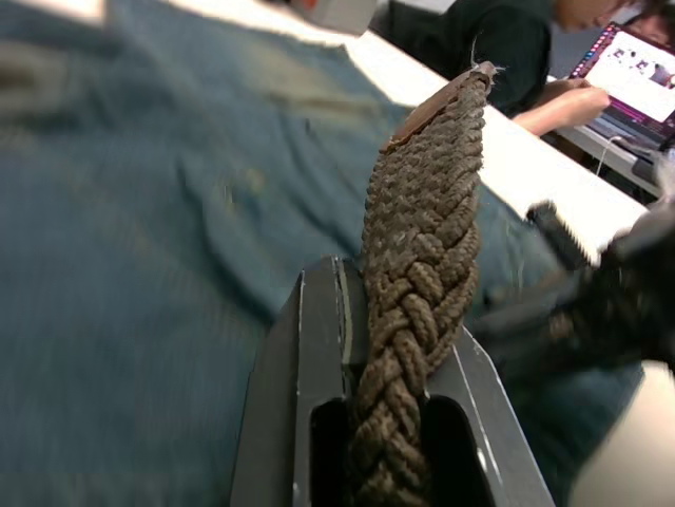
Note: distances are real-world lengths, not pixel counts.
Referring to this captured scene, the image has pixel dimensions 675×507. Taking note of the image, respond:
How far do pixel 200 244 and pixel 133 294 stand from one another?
0.044 meters

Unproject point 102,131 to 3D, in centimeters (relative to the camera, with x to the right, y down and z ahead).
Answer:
(-14.0, -7.2, 24.9)

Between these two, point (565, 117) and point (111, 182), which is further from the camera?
point (565, 117)

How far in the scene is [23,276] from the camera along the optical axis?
0.161m

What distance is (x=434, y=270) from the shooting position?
63mm

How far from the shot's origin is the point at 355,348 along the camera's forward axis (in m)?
0.064

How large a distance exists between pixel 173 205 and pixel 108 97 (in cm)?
9.5

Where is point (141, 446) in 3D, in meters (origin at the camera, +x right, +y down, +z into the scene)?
(-0.062, 0.062, 0.133)

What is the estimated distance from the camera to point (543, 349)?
0.166 meters

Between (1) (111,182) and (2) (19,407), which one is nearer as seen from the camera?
(2) (19,407)

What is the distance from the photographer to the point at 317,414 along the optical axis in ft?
0.184

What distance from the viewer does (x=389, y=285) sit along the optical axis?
0.066 metres

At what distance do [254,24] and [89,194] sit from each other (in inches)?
17.96

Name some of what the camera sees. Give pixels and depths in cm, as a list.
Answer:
- braided belt (422, 264): 6.4 cm

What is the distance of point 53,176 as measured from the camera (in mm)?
206

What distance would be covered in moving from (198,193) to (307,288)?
0.184 metres

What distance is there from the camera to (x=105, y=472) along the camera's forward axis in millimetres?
124

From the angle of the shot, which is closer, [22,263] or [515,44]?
[22,263]
